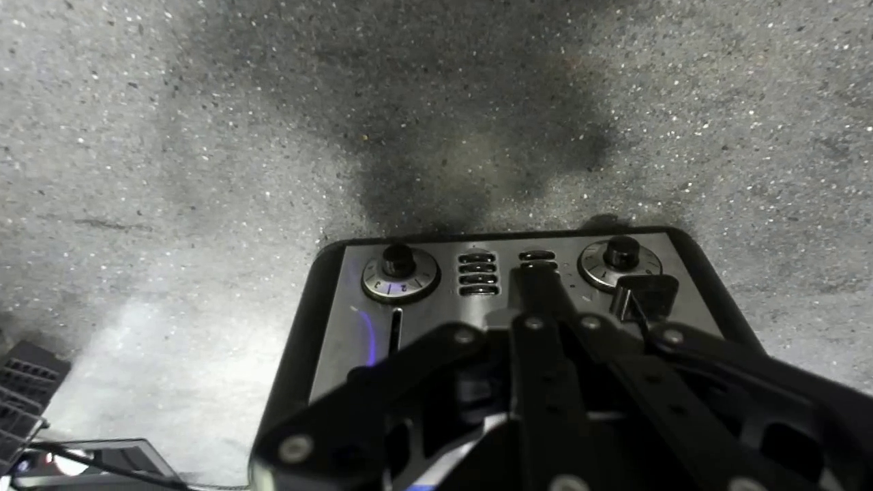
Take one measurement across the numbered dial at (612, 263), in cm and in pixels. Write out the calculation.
Actual size: about 5.0 cm
Endpoints: (581, 274), (650, 250)
Size in the image = sqrt((650 - 581)^2 + (274 - 250)^2) = 73 px
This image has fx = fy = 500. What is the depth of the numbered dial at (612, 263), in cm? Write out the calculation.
Depth = focal length * actual size / size in the image = 500 * 5.0 / 73 = 34.2 cm
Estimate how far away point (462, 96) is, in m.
0.298
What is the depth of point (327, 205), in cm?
35.0
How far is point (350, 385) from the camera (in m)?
0.102
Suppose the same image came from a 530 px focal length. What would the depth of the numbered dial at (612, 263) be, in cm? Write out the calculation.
Depth = focal length * actual size / size in the image = 530 * 5.0 / 73 = 36.3 cm
